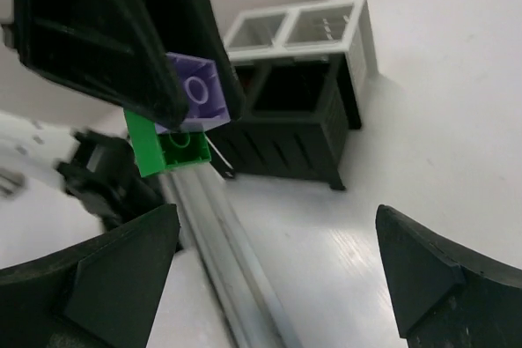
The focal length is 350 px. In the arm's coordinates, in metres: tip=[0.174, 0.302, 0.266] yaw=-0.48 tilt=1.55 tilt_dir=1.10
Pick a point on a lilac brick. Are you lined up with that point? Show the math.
Lilac brick: pixel (208, 114)
Spot straight below the gripper: (373, 341)
Gap right in the image ~ -0.027 m
Gap up in the image ~ 0.047 m
Image right, in the arm's axes = (cos(yaw), sin(yaw)) = (cos(-0.48), sin(-0.48)) = (0.887, -0.462)
Image up, in the arm's axes = (-sin(yaw), cos(yaw)) = (0.462, 0.887)
Move = gap right * image right + gap up * image up = -0.027 * (0.887, -0.462) + 0.047 * (0.462, 0.887) = (-0.002, 0.054) m
New position = tip + move = (0.174, 0.302) + (-0.002, 0.054) = (0.172, 0.356) m
Length of the move = sqrt((-0.002)**2 + 0.054**2) = 0.054 m
Lined up (within 0.02 m)? 0.054 >= 0.02, so no
